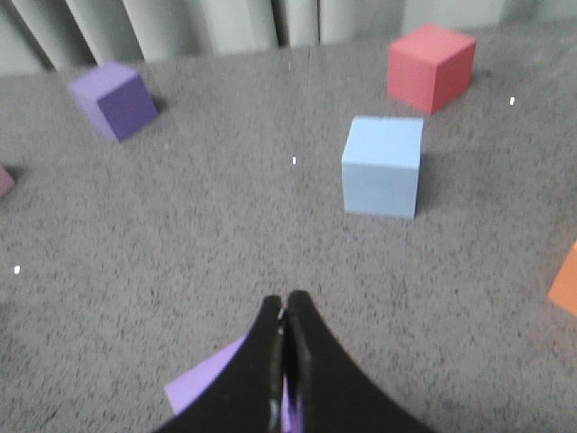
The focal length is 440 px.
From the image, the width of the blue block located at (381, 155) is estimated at 5.8 cm.
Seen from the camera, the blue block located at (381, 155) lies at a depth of 35.2 cm.
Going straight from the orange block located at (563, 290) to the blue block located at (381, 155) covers 15.5 cm.
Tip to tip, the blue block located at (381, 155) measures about 8.3 cm.
